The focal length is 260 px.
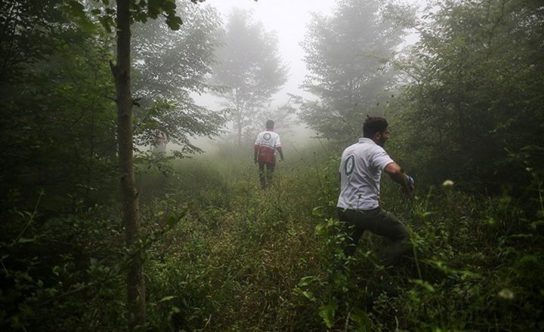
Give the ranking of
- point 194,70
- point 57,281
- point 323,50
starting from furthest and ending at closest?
point 323,50
point 194,70
point 57,281

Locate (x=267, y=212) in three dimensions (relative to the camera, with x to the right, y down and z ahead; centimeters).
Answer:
(-7, 82, 464)

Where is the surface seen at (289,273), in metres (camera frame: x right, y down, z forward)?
(0.22, 1.33, 3.26)

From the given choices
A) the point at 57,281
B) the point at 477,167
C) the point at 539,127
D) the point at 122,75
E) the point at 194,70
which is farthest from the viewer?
the point at 194,70

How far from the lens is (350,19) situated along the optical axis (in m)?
11.8

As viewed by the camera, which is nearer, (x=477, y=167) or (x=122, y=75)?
(x=122, y=75)

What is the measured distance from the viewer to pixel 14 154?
262 cm

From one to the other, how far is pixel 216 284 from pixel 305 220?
163 centimetres

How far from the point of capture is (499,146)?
407 centimetres

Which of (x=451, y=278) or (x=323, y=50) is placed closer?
(x=451, y=278)

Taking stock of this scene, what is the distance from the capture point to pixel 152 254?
3465 mm

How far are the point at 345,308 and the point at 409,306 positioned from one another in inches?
23.8

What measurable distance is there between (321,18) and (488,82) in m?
10.0

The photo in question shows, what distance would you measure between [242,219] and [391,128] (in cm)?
344

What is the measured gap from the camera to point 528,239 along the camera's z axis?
9.57 ft

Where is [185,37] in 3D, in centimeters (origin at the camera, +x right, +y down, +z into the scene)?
(-275, -410, 841)

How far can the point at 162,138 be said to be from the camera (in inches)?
248

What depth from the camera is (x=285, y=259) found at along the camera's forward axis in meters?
3.48

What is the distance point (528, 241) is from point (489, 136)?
6.15 feet

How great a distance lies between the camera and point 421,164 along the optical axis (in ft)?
15.8

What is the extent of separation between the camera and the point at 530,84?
12.6 ft

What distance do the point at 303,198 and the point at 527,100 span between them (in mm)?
3524
